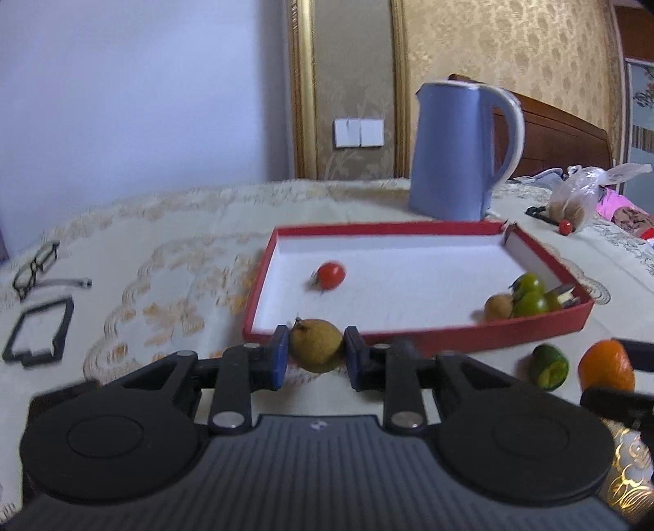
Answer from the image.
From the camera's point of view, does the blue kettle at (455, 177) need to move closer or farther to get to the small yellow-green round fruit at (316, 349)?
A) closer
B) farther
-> A
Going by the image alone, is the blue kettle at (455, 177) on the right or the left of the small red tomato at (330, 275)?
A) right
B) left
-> A
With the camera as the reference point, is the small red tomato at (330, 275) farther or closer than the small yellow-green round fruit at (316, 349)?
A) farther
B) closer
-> A
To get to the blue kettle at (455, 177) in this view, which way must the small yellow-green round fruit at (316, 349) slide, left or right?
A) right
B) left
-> A
